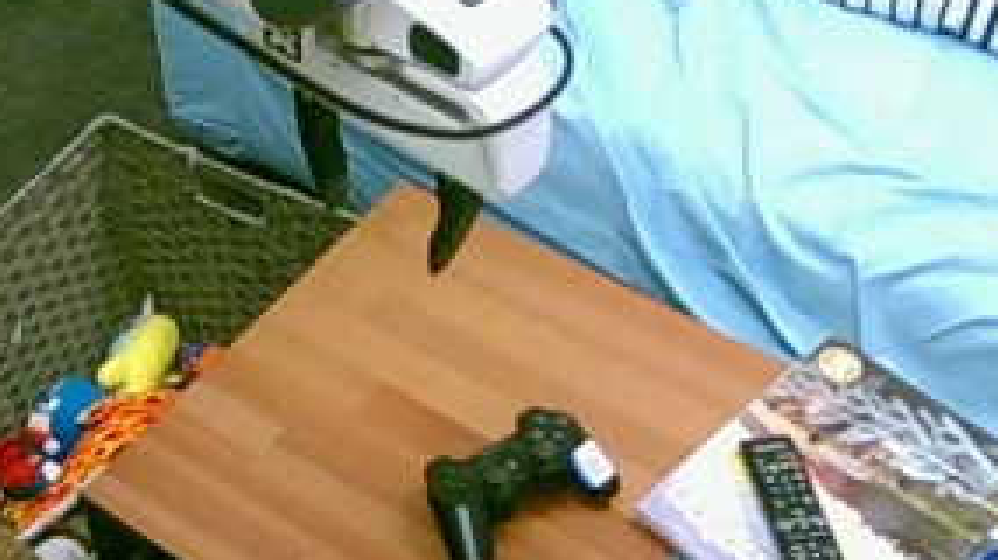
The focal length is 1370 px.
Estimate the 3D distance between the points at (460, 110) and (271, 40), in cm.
14.0
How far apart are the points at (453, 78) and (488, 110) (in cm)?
2.4
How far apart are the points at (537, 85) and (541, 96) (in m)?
0.007
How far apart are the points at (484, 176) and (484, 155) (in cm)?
1.4
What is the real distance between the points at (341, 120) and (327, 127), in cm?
1.2
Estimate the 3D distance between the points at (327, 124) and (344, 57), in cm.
6.8
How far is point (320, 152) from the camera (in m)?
0.839
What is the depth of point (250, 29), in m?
0.804
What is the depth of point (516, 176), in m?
0.720
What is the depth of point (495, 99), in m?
0.685
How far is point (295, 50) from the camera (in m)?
0.785
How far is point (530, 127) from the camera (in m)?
0.709
